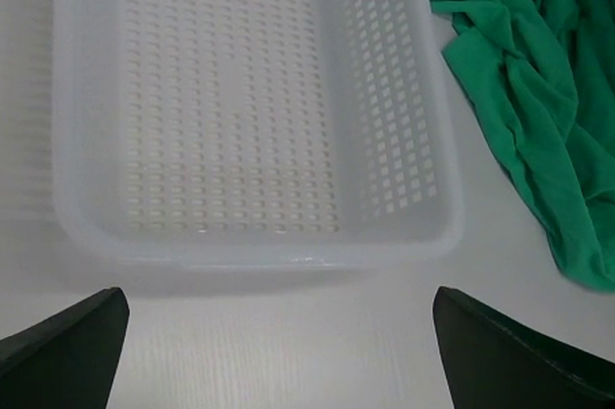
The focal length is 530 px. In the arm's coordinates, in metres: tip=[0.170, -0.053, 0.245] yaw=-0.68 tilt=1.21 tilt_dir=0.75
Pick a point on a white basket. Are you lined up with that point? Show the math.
White basket: at (252, 119)
Spot straight below the gripper: (164, 357)
Gap right in the picture ≈ 0.060 m
Gap up in the picture ≈ 0.195 m
Picture right, in the arm's axes = (cos(yaw), sin(yaw)) = (cos(-0.68), sin(-0.68)) = (0.778, -0.629)
Picture up, in the arm's axes = (-sin(yaw), cos(yaw)) = (0.629, 0.778)
Move = gap right × picture right + gap up × picture up = 0.060 × (0.778, -0.629) + 0.195 × (0.629, 0.778) = (0.169, 0.114) m
Target = tip + move = (0.170, -0.053) + (0.169, 0.114) = (0.339, 0.061) m
Distance to move = √(0.169² + 0.114²) = 0.204 m
Lined up (within 0.02 m)? 0.204 ≥ 0.02, so no
